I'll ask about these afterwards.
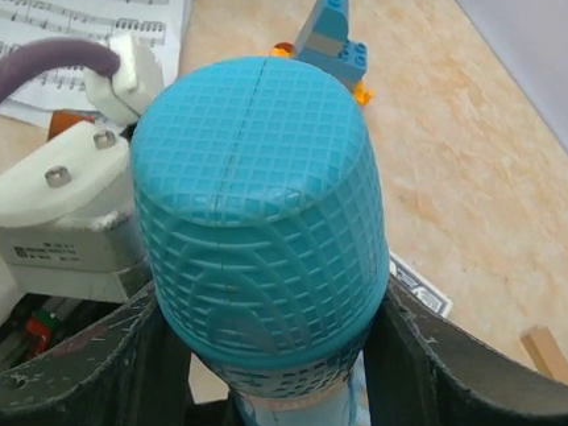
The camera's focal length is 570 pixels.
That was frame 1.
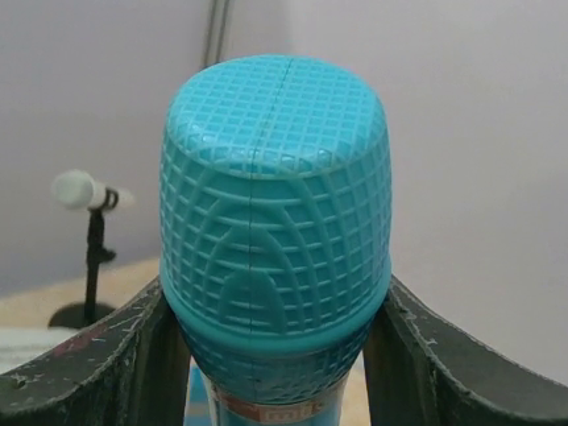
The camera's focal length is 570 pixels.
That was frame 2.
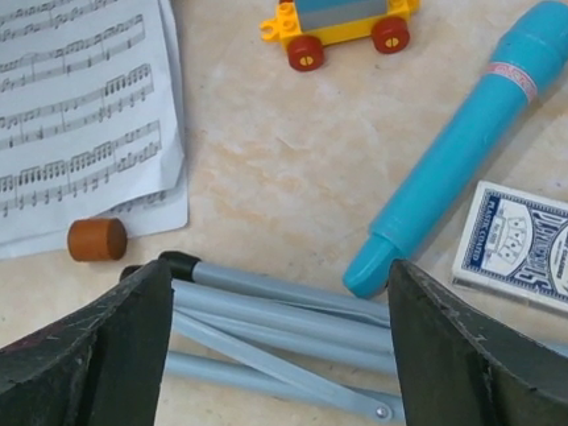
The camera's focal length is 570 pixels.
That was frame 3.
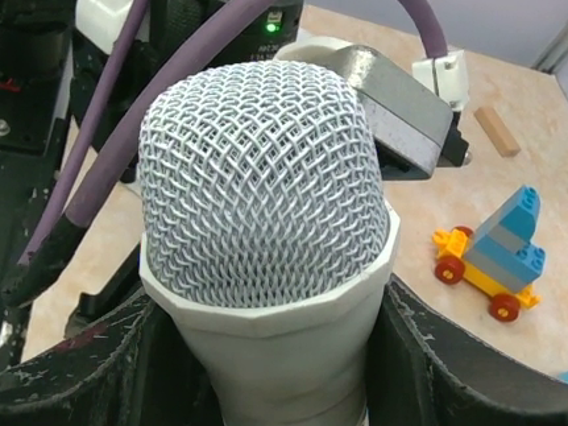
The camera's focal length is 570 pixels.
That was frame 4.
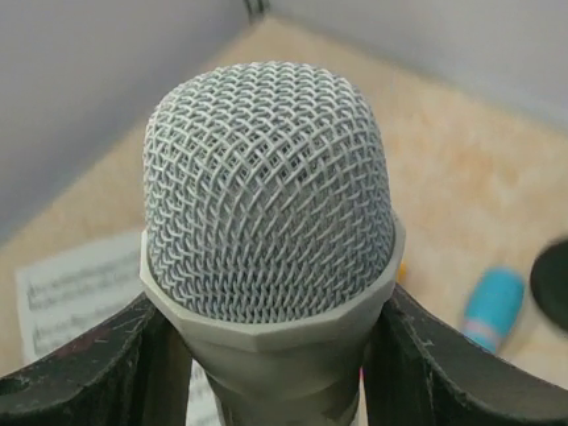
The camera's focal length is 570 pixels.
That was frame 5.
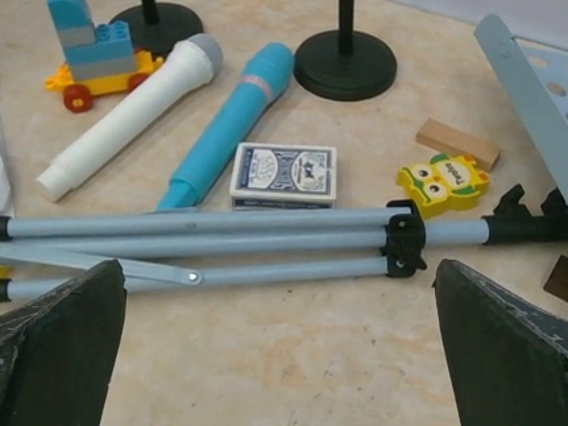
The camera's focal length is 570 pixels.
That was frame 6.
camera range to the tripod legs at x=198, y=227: 418 mm
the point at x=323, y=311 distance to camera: 428 mm
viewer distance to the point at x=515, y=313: 104 mm
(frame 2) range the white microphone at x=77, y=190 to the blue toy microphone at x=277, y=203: 650 mm
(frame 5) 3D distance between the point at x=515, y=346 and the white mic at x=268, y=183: 506 mm
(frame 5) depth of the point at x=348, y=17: 804 mm
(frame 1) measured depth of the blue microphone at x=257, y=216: 79 mm
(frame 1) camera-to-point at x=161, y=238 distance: 87 mm
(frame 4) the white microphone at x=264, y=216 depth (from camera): 86 mm
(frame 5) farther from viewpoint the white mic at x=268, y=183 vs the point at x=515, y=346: the point at x=515, y=346
